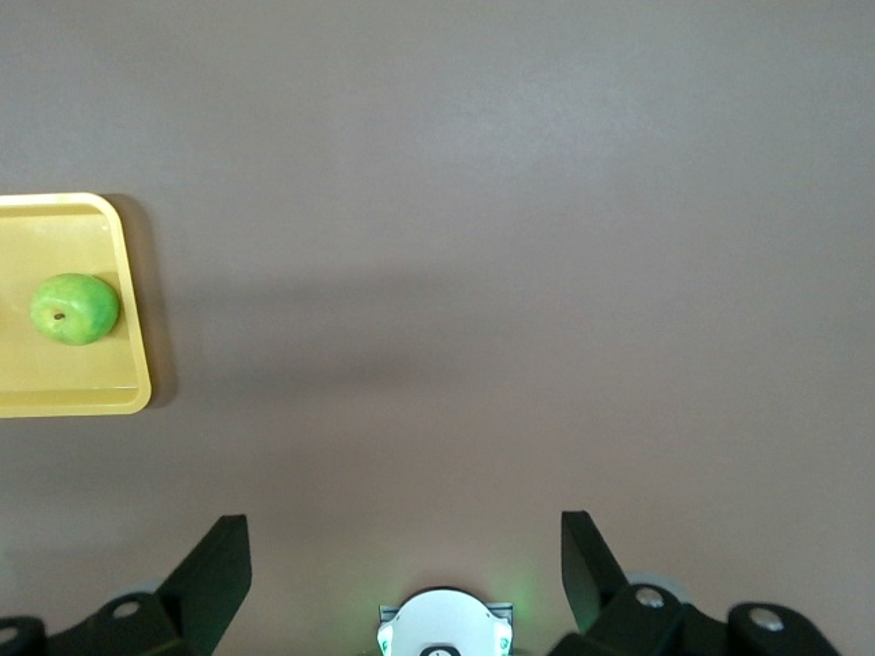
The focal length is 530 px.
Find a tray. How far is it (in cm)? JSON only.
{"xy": [69, 233], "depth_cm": 61.5}
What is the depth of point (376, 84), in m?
0.568
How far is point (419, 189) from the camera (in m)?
0.596
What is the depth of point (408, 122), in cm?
57.8
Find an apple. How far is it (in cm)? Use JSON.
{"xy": [75, 309], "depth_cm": 57.5}
